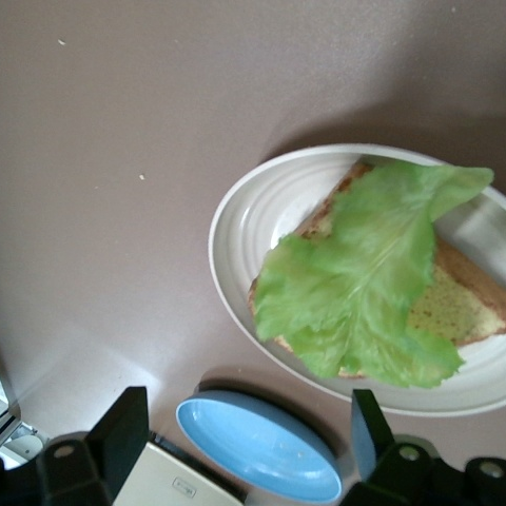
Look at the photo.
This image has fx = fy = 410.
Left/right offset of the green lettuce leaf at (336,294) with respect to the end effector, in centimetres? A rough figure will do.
The side-to-side move that centers the gripper on the green lettuce leaf at (336,294) is 4 cm to the right.

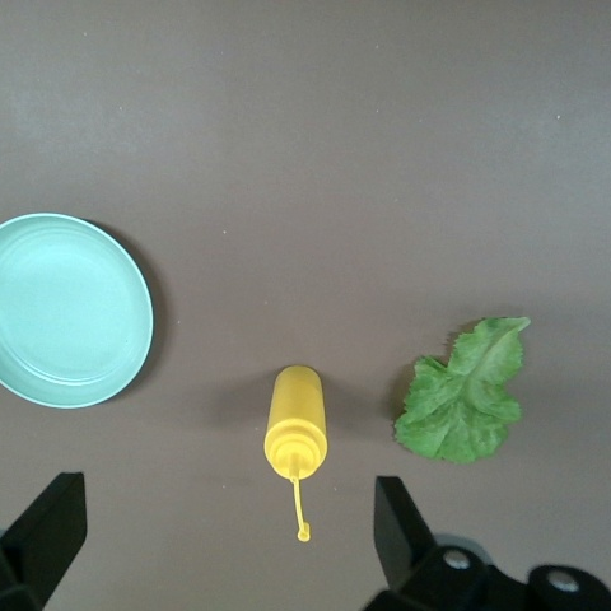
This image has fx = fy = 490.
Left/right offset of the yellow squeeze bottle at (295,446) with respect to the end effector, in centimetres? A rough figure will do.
The side-to-side move that centers the gripper on the yellow squeeze bottle at (295,446) is 3 cm to the right.

